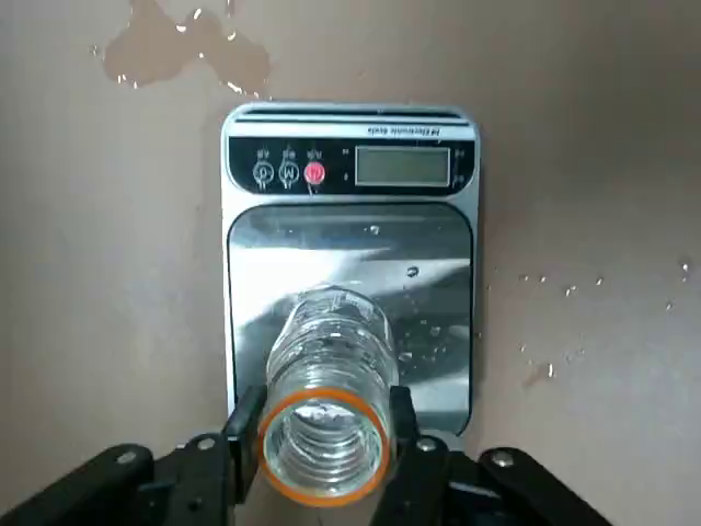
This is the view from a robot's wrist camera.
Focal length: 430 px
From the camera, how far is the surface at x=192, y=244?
approx. 263mm
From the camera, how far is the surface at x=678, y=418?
approx. 283mm
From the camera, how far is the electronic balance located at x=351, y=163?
approx. 238mm
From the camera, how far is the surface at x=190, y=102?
approx. 253mm
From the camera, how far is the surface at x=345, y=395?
approx. 133mm
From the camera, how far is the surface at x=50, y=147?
approx. 255mm
